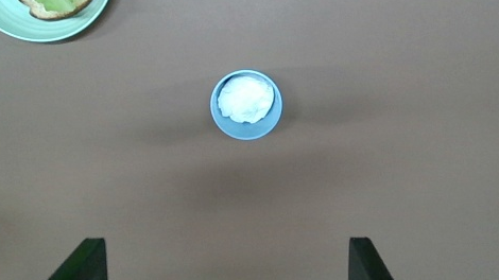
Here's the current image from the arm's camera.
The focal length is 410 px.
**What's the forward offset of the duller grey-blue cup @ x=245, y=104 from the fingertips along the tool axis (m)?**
Around 0.372 m to go.

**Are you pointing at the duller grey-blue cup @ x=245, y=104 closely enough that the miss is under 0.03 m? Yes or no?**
Yes

